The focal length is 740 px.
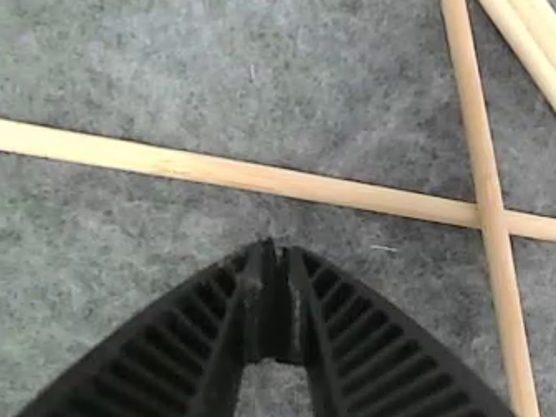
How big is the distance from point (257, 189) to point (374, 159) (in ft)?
0.094

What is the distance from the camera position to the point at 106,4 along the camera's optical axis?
0.499 feet

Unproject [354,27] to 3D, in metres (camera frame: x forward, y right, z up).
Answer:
(0.168, 0.018, 0.042)

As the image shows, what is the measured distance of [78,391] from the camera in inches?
3.71

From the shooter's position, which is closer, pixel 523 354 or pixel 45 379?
pixel 45 379

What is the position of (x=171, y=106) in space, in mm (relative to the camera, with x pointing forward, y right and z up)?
(154, -22, 21)

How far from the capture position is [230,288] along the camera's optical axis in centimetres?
12.6

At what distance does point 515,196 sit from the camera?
0.578 ft

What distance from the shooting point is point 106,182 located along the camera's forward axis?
148 millimetres

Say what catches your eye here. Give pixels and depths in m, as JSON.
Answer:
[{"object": "single chopstick", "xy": [257, 177], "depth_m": 0.155}]

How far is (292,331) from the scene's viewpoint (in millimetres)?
127

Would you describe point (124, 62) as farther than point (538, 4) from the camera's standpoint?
No

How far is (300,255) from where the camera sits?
131 mm

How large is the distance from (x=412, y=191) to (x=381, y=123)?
0.017 metres

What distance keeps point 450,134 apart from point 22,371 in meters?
0.102

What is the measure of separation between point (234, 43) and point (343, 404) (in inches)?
3.48

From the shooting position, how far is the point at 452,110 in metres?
0.173
